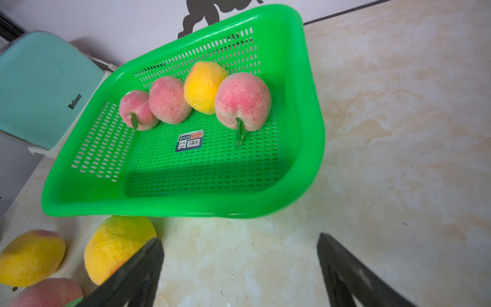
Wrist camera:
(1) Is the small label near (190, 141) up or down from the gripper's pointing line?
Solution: down
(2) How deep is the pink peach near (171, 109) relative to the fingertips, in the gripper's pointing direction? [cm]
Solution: about 22.8 centimetres
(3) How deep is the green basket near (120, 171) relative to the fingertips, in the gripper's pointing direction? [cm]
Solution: about 21.3 centimetres
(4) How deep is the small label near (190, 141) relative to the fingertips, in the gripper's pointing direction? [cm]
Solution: about 22.0 centimetres
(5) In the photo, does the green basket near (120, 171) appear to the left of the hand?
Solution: yes
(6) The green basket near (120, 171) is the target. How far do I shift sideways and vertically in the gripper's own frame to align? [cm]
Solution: left by 23.3 centimetres, down by 9.5 centimetres
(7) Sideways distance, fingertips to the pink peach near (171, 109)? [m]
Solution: left by 0.120 metres
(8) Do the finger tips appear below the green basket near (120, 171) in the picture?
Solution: yes
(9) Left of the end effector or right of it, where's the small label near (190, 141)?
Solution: left
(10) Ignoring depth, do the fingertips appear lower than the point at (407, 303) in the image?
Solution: no
